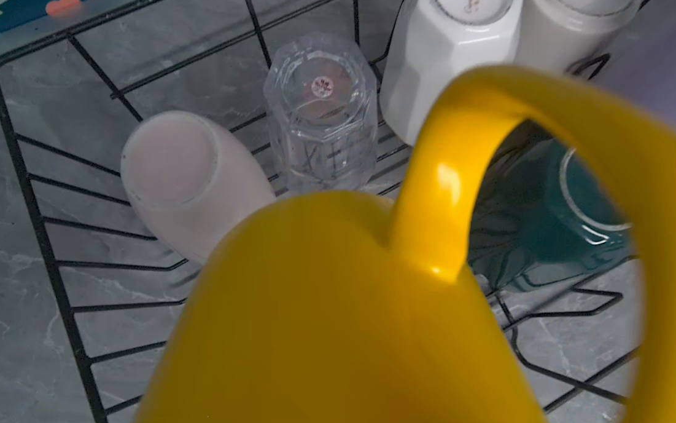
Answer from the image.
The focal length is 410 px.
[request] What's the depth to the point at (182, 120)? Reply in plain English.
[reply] Seen from the camera, the point at (182, 120) lies at a depth of 226 millimeters.
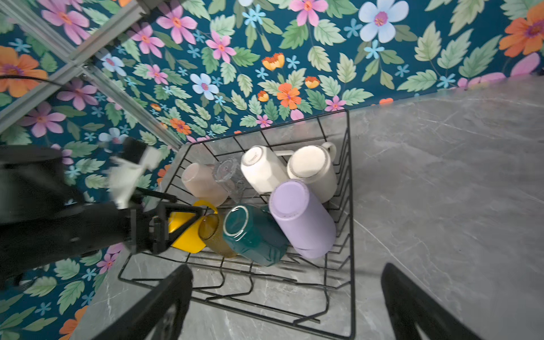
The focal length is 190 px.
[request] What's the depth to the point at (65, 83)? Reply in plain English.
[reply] Seen from the camera, the point at (65, 83) lies at a depth of 586 millimeters.
